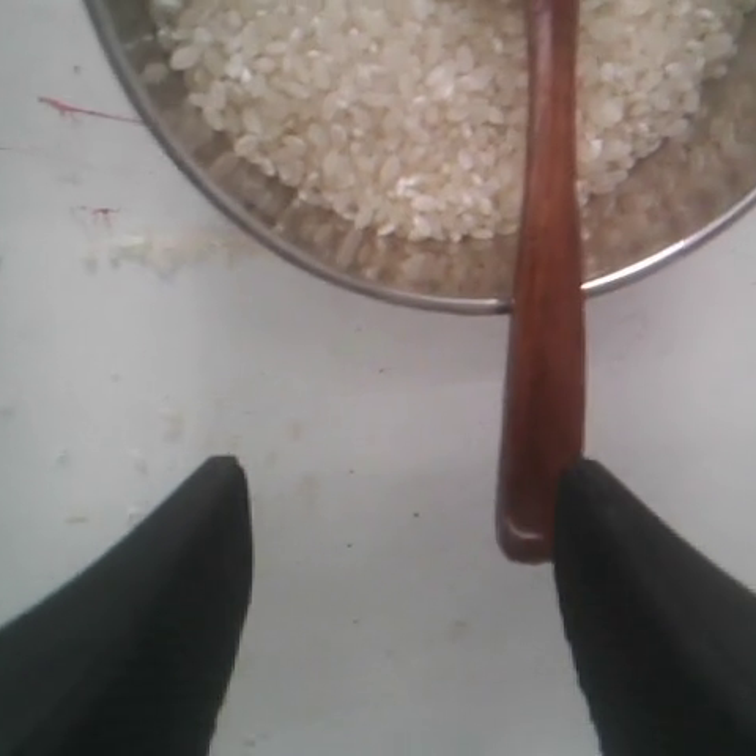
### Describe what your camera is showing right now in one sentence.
A metal bowl of white rice sits on a white surface with a reddish-brown wooden utensil resting over its rim, and two dark gripper fingers reach in from the bottom.

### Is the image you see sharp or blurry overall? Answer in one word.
Blurry

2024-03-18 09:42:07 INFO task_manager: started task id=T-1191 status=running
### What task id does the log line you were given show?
The task id is T-1191.

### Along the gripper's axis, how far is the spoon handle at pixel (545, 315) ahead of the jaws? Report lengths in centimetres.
3.0 centimetres

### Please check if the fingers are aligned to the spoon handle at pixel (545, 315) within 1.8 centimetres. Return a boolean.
false

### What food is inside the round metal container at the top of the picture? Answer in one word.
Rice

